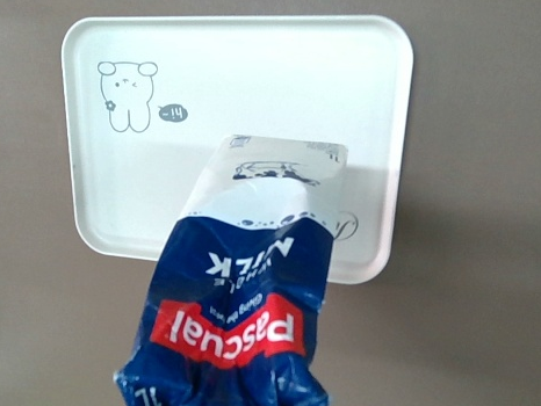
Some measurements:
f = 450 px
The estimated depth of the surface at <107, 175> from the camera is 17.4 inches.
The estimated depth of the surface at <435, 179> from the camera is 14.9 inches.
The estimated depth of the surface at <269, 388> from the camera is 4.5 inches.
